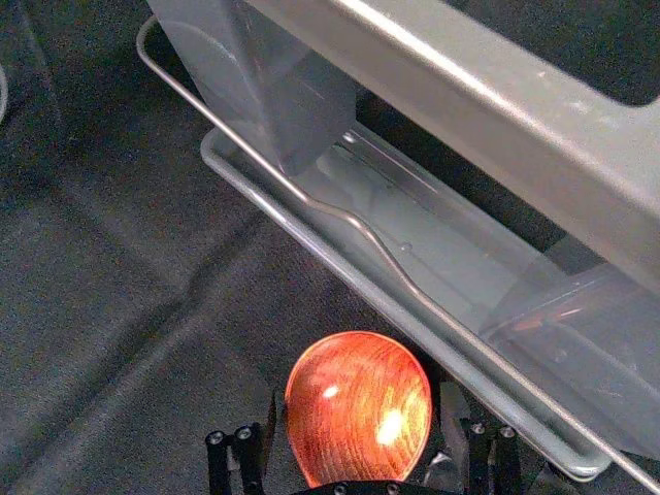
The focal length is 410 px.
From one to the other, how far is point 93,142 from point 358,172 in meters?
0.161

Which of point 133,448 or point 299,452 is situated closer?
point 299,452

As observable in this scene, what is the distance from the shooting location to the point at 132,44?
0.263 m

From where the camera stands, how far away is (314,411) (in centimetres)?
17.1

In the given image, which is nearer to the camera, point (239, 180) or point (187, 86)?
point (239, 180)

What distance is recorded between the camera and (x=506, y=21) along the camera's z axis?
254 millimetres

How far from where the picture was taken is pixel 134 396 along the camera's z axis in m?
0.195

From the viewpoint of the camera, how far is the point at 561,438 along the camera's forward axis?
16.3 centimetres

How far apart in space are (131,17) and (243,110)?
0.642 ft

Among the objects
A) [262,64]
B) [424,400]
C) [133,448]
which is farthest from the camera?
[133,448]

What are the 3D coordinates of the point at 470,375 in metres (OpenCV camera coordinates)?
(0.060, 0.054, 0.171)

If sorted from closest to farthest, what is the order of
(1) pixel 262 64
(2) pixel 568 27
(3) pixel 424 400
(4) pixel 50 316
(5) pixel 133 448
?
(1) pixel 262 64 → (3) pixel 424 400 → (5) pixel 133 448 → (4) pixel 50 316 → (2) pixel 568 27

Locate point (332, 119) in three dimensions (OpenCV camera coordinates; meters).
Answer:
(0.001, -0.052, 0.163)

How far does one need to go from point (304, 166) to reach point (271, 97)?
0.049 meters

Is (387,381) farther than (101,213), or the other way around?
(101,213)

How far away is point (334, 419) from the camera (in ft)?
0.554

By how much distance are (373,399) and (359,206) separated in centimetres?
9.4

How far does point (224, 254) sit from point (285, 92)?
0.108m

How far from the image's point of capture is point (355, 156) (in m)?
0.217

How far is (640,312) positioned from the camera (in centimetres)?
7.3

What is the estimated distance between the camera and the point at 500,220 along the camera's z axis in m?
0.212

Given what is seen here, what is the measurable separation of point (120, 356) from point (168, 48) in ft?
0.617

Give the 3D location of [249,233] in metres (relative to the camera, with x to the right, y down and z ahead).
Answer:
(-0.043, -0.008, 0.218)
